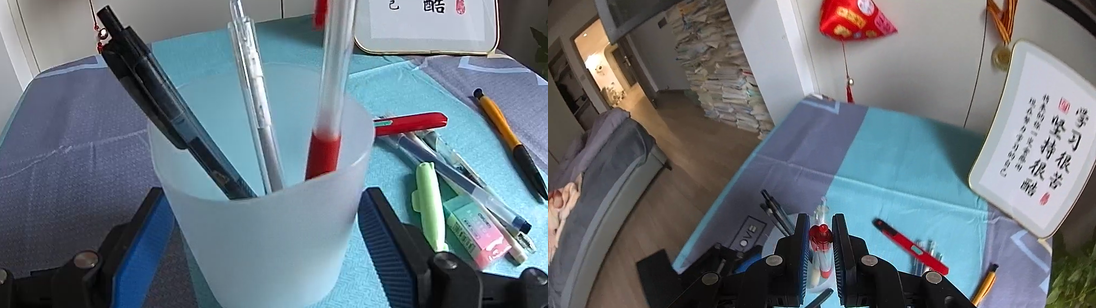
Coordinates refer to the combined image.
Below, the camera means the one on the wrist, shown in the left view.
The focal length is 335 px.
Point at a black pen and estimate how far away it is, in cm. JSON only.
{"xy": [170, 112], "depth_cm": 10.8}
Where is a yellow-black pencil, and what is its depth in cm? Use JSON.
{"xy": [510, 145], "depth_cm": 21.0}
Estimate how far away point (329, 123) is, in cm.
10.3
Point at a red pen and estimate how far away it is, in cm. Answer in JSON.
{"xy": [335, 36], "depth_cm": 9.3}
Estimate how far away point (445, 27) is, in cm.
33.4
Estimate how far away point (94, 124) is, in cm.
26.5
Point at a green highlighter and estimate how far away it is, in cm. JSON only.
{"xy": [428, 204], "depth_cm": 17.0}
